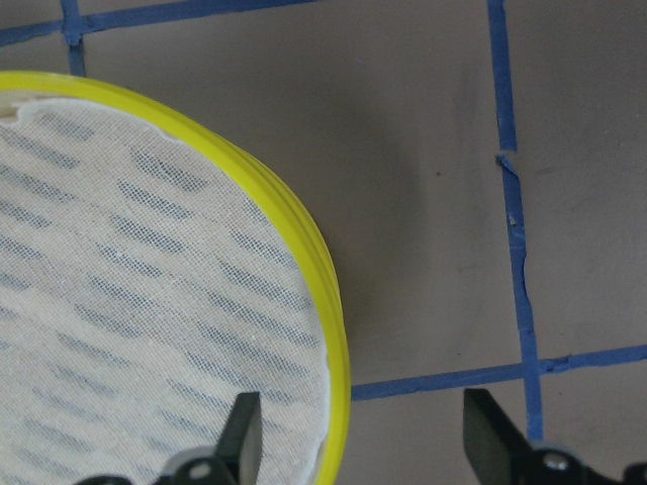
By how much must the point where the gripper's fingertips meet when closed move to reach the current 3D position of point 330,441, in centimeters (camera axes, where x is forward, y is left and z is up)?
(0.3, 1.0, -1.1)

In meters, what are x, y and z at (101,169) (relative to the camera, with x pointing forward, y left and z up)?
(0.182, 0.086, 0.029)

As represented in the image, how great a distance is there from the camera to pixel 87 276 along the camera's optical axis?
0.622 ft

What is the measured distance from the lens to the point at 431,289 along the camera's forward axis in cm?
28.0

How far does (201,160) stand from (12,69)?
0.17m

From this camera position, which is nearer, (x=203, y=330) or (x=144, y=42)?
(x=203, y=330)

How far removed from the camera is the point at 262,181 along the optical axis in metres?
0.16

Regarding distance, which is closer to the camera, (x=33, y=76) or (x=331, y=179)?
(x=33, y=76)

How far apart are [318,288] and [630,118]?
230 millimetres

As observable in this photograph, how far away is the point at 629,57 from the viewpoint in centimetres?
26.6

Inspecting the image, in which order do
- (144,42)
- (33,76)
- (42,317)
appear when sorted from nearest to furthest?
(33,76)
(42,317)
(144,42)

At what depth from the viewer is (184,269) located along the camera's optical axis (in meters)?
0.19

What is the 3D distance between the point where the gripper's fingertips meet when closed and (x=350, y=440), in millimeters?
142

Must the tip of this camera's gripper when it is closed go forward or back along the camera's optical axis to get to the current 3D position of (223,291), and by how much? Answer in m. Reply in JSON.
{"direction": "forward", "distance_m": 0.028}

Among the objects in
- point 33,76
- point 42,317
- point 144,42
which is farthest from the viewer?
point 144,42

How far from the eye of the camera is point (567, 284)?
280 mm

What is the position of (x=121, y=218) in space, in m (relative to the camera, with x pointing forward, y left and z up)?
(0.186, 0.081, 0.010)

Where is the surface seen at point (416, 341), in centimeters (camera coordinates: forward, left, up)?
(28.3, -5.5, -5.8)

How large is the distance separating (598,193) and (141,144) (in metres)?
0.25

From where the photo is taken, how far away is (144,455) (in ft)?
0.65

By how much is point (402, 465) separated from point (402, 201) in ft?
0.53

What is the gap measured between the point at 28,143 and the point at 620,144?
300mm

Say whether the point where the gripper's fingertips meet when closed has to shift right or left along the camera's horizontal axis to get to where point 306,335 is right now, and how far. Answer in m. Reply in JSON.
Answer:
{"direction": "left", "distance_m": 0.019}

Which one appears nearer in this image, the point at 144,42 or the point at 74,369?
the point at 74,369

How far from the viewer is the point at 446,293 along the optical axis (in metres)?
0.28

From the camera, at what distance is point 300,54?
0.868 ft

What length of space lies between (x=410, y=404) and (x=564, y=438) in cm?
9.8
